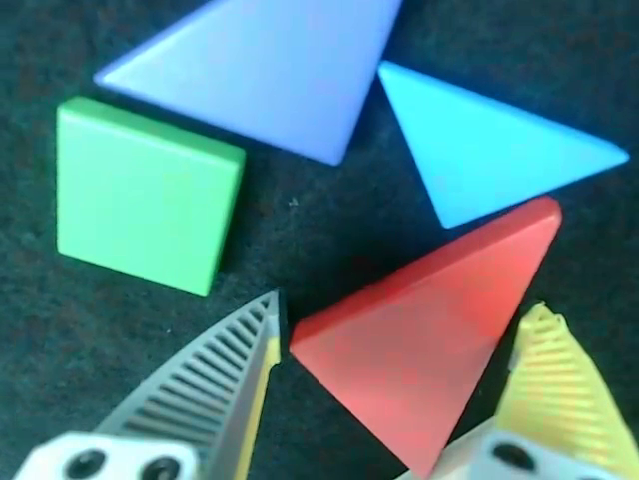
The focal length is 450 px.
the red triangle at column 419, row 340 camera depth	11 centimetres.
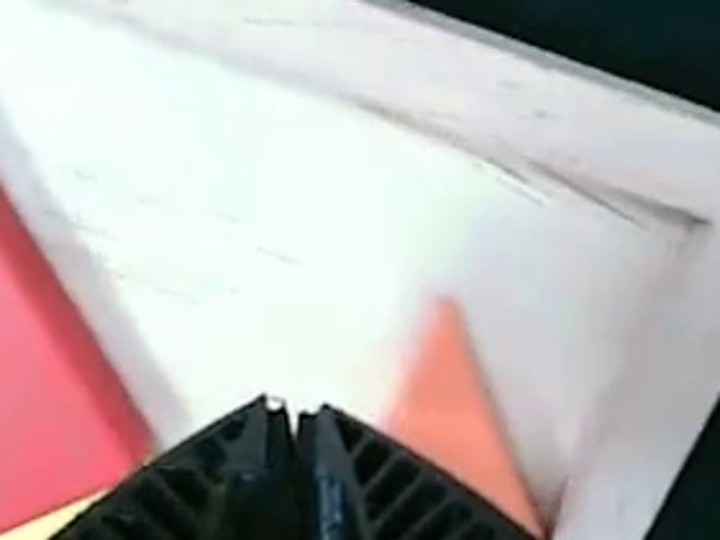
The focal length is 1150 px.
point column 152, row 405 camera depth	15 centimetres.
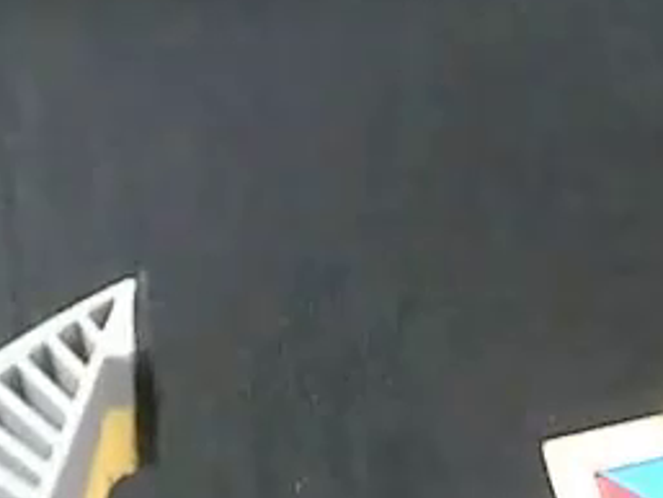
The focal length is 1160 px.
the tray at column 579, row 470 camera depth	36 centimetres.
